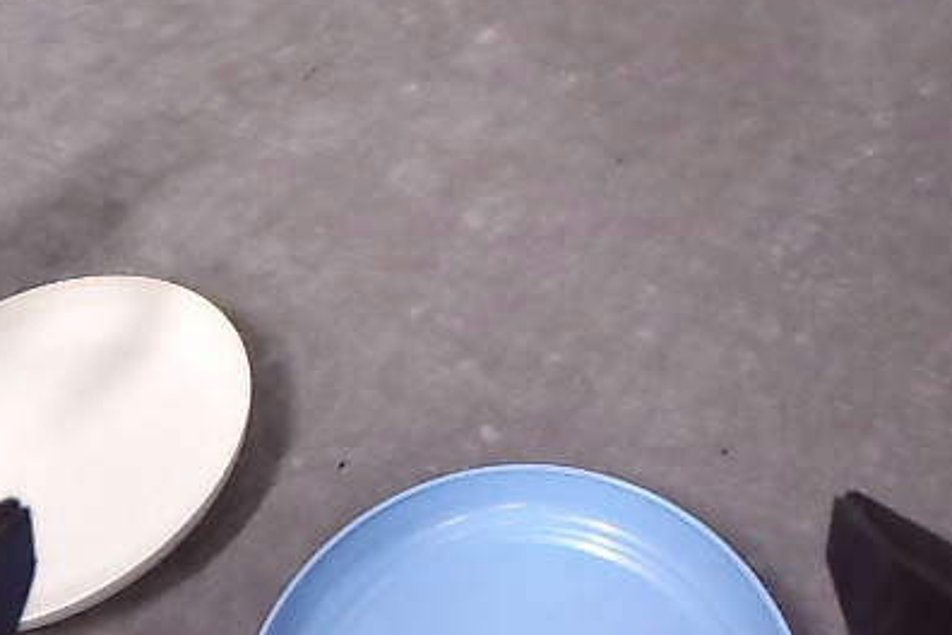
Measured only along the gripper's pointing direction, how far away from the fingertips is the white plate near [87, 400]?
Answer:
36.7cm forward.
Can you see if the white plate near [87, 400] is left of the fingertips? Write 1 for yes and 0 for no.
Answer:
1
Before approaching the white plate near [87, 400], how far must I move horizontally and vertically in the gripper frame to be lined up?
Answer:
16.7cm left; 17.9cm down.
